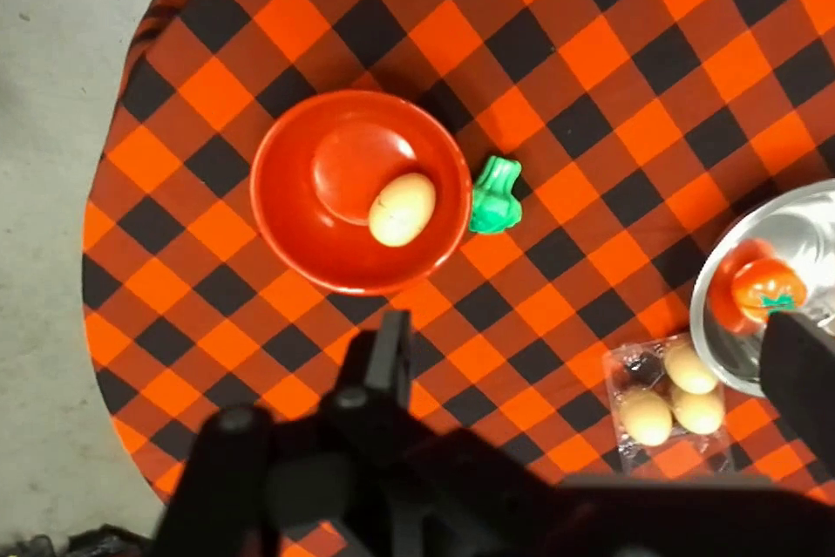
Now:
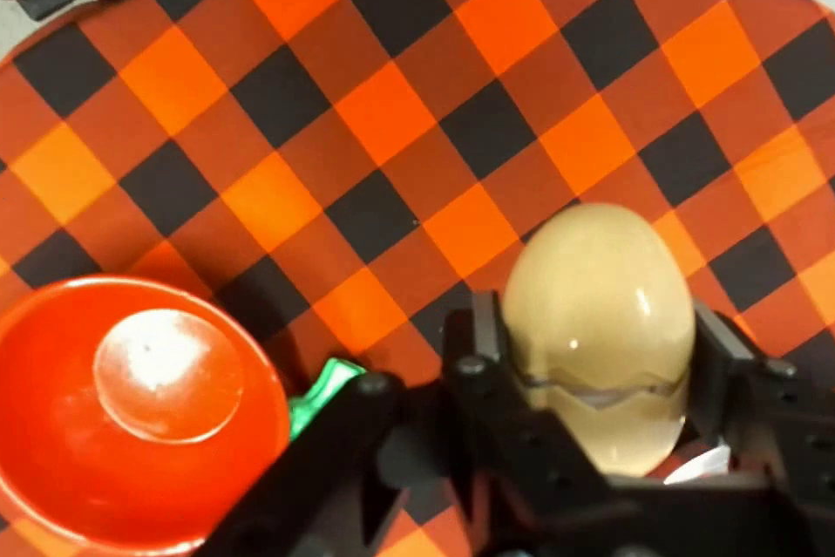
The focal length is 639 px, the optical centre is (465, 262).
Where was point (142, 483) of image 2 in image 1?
[357, 254]
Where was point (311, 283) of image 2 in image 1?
[474, 101]
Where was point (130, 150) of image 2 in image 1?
[341, 1]
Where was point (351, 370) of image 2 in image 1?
[510, 164]
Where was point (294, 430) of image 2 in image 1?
[474, 205]
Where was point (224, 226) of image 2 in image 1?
[411, 58]
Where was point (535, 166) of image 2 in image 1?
out of view
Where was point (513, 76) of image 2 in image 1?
out of view
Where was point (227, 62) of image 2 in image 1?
out of view
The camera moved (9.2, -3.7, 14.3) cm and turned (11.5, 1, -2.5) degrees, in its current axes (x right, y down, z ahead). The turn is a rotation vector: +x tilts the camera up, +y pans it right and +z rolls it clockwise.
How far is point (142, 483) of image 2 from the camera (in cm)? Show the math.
Same point in image 1: (357, 254)
Lens distortion: small
With the camera's turn undone = (357, 254) rotated by (-11.5, -1, 2.5) degrees = (341, 379)
Disparity in x = 341 - 142 = 199 px
Pixels from centre = 341 - 465 = -124 px
Depth = (focal length * move right - pixels from centre * move ahead) / disparity = (639 * 9.2 - (-124) * 14.3) / 199 = (5878.8 - (-1773.2)) / 199 = 7652 / 199 = 38.5 cm
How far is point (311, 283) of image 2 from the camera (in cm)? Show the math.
Same point in image 1: (474, 101)
Lens distortion: small
With the camera's turn undone = (474, 101) rotated by (-11.5, -1, 2.5) degrees = (467, 233)
Disparity in x = 467 - 311 = 156 px
Pixels from centre = 467 - 465 = 2 px
Depth = (focal length * move right - pixels from centre * move ahead) / disparity = (639 * 9.2 - 2 * 14.3) / 156 = (5878.8 - 28.6) / 156 = 5850.2 / 156 = 37.5 cm
